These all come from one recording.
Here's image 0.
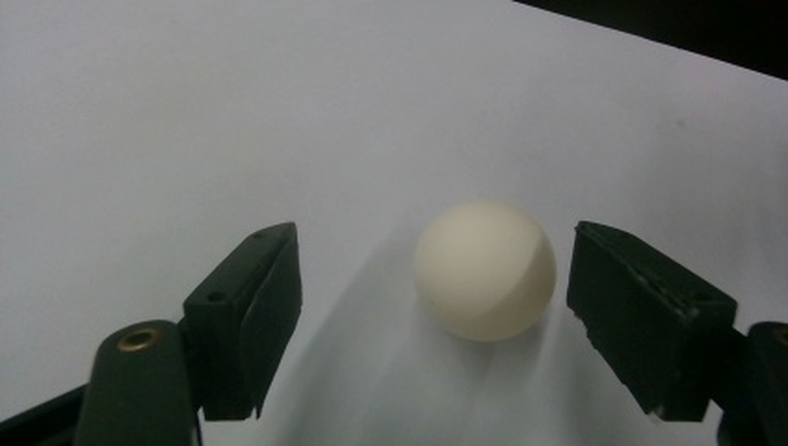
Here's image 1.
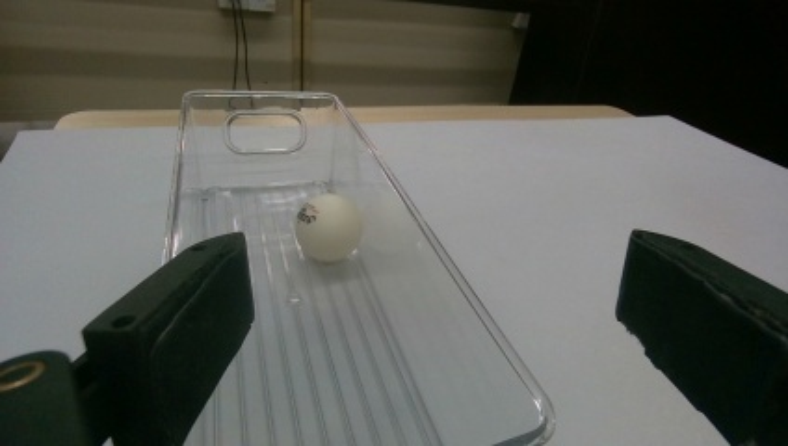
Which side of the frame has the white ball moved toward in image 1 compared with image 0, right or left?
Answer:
left
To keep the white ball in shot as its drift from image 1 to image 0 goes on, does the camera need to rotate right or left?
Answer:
right
